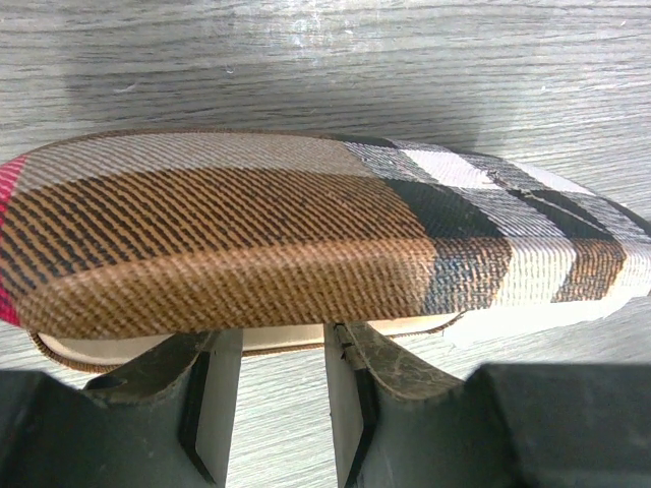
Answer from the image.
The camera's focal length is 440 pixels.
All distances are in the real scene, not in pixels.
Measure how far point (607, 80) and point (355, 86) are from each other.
106 millimeters.
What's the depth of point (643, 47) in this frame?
171 millimeters.
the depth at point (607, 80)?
173 millimeters.
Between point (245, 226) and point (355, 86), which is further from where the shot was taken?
Point (355, 86).
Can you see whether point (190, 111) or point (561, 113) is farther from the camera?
Point (561, 113).
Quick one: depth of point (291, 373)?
196 millimeters.
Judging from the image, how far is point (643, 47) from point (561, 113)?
36 millimeters.
